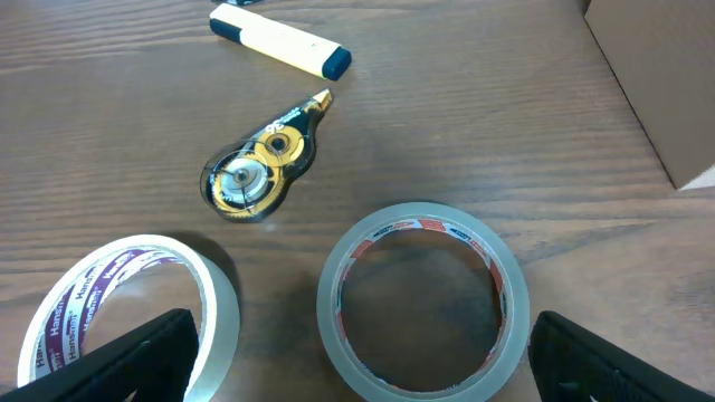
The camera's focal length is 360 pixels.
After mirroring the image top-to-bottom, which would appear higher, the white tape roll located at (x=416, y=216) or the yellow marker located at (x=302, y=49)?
the white tape roll
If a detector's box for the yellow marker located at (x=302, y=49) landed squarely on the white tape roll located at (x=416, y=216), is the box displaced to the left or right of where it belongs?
right
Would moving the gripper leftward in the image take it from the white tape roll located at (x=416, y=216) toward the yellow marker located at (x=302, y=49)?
yes
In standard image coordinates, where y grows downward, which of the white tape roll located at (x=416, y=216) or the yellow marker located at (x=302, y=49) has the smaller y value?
the yellow marker
